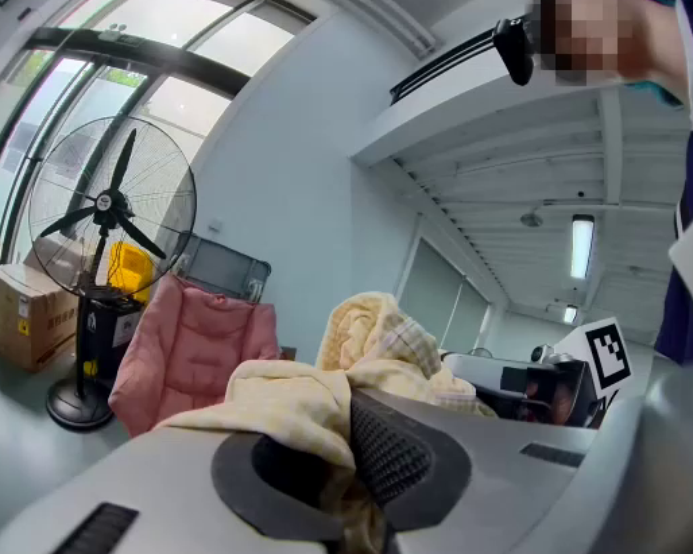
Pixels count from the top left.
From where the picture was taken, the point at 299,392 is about 90 mm away.
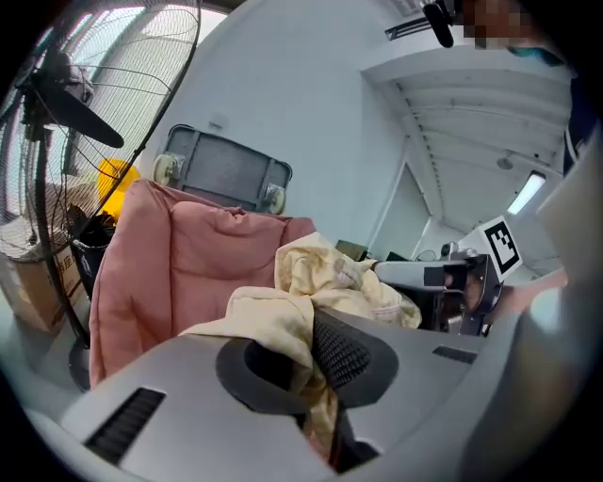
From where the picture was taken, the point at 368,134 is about 1190 mm away.
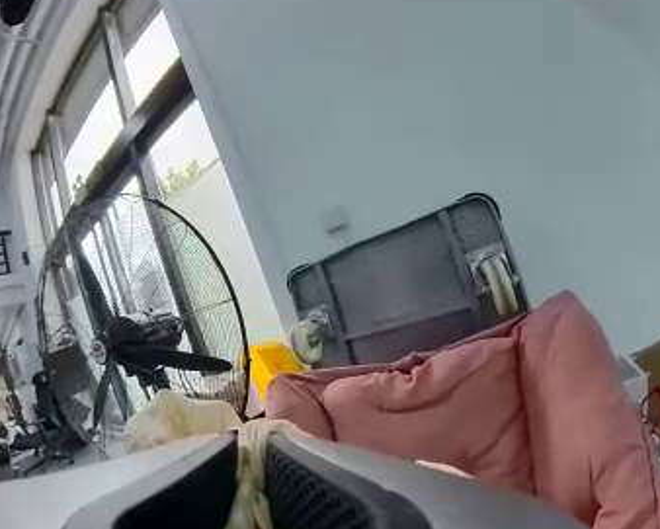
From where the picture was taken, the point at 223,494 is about 84 mm away.
